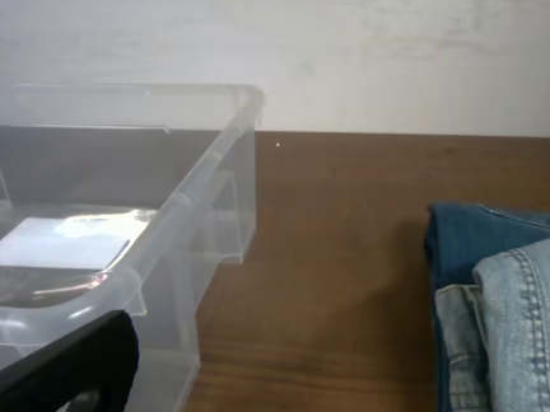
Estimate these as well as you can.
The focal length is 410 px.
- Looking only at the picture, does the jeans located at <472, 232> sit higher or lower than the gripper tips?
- higher
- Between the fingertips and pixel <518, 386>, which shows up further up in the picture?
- the fingertips
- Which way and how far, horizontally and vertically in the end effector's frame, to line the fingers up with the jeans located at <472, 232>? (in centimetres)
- 10.5 centimetres right, then 9.3 centimetres down
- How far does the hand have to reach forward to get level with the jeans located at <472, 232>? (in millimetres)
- 197 millimetres
